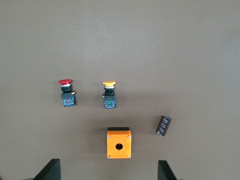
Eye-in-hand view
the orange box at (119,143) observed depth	0.499 meters
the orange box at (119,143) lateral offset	Right 0.007 meters
